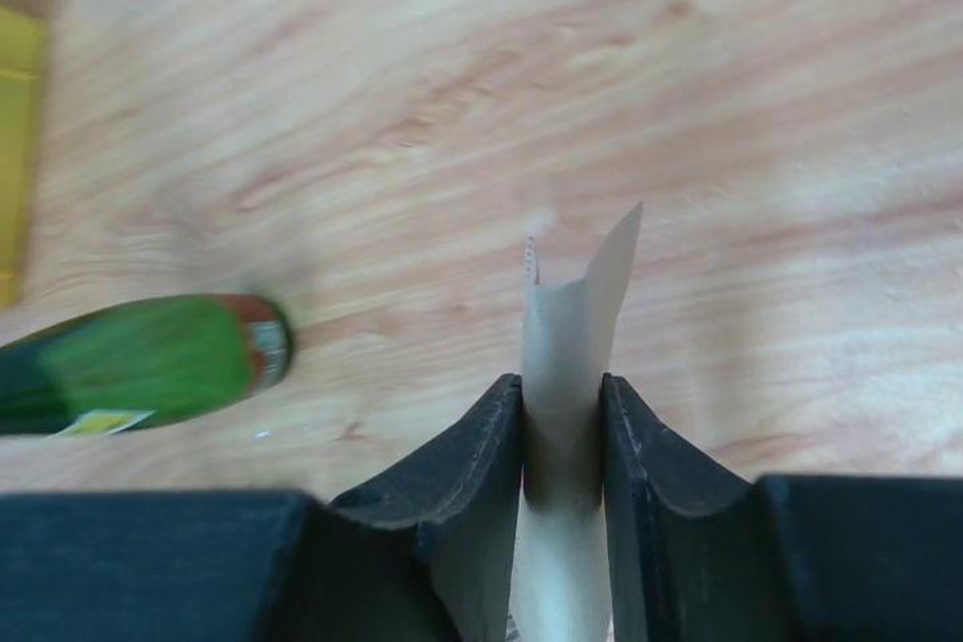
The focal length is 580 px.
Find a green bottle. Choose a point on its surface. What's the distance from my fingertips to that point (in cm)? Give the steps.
Where the fingertips would meet: at (539, 386), depth ≈ 14.9 cm
Green bottle: at (152, 361), depth ≈ 27.5 cm
Forward = object depth - fingertip depth = 27.5 - 14.9 = 12.6 cm
Right of the fingertips ≈ -19.2 cm
Down from the fingertips ≈ 0.3 cm
Distance = sqrt(forward^2 + right^2 + down^2) = sqrt(12.6^2 + (-19.2)^2 + 0.3^2) = 23.0 cm
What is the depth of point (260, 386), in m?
0.34
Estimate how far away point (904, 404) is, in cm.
24.8
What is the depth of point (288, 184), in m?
0.34
